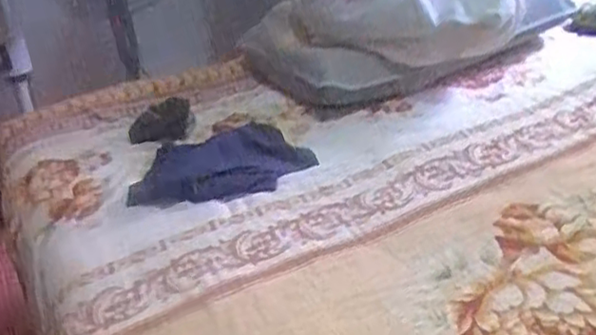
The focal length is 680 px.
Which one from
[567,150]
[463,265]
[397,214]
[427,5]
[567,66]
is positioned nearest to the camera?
[463,265]

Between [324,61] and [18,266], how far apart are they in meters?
0.668

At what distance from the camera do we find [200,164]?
1.090m

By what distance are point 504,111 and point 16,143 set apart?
93.6cm

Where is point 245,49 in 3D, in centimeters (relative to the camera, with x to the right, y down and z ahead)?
(-11.5, -26.1, 149.3)

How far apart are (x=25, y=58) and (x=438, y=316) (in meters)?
1.295

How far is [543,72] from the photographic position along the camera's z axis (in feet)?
4.629

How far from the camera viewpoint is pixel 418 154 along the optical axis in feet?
3.682

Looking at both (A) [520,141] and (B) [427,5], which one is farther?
(B) [427,5]

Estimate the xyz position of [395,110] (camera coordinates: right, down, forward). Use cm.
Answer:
(19.0, -11.0, 131.2)

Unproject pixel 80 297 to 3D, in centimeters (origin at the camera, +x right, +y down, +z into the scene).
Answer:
(-27.5, 16.4, 85.8)

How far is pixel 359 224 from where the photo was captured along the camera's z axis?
977 mm

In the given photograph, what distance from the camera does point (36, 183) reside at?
3.723 feet

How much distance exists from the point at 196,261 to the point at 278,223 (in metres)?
0.138

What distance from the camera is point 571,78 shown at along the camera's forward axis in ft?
4.535

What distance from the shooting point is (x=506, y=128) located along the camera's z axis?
1168 mm

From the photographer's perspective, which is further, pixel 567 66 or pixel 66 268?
pixel 567 66

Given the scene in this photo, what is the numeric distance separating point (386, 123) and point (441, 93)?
0.149m

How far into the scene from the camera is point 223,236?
96.0 cm

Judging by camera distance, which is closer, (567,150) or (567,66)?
(567,150)

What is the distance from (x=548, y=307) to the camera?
0.769 metres

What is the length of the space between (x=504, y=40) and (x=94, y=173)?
30.86 inches

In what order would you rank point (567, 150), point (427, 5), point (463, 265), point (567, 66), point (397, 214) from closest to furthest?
point (463, 265)
point (397, 214)
point (567, 150)
point (427, 5)
point (567, 66)
